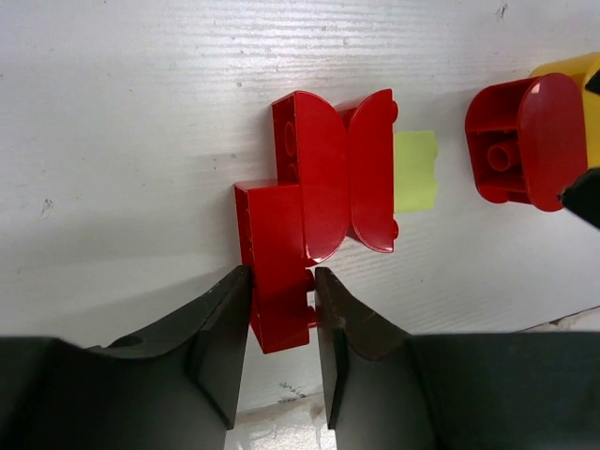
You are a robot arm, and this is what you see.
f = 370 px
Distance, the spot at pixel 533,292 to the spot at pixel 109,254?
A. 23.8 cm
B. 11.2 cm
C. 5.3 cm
A. 23.8 cm
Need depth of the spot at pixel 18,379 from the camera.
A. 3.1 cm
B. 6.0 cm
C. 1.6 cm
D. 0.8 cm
A. 3.1 cm
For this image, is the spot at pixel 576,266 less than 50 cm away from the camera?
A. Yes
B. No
A. Yes
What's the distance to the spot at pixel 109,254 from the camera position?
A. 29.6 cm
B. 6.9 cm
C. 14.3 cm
C. 14.3 cm
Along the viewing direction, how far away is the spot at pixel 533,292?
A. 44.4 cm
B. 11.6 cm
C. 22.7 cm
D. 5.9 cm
C. 22.7 cm
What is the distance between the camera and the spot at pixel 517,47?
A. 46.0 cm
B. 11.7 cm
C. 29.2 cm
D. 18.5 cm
D. 18.5 cm
